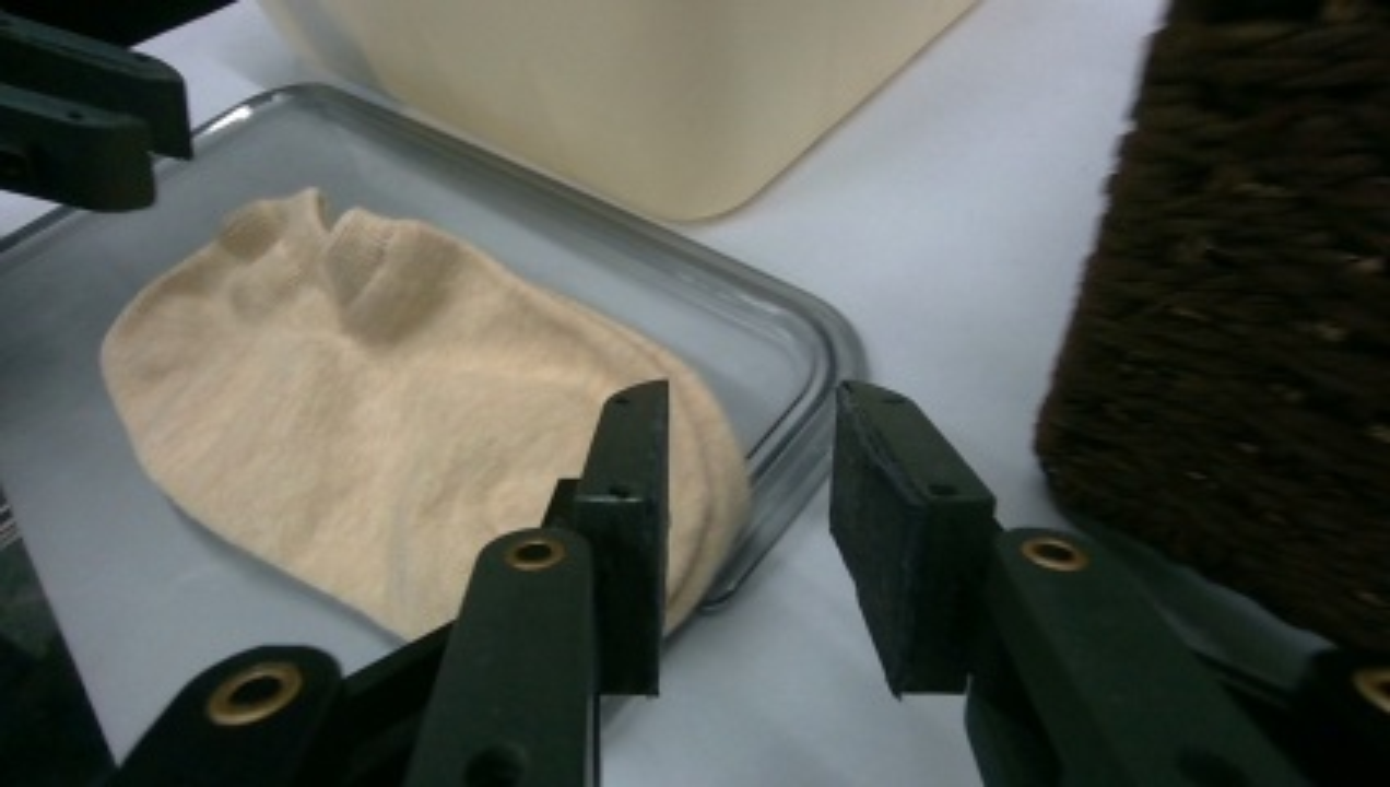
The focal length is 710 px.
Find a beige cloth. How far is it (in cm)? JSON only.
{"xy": [358, 385], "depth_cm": 16.3}
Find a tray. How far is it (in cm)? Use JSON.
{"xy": [165, 601], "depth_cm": 15.8}
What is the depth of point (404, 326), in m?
0.17
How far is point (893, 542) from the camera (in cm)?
7.0
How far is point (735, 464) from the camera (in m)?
0.12
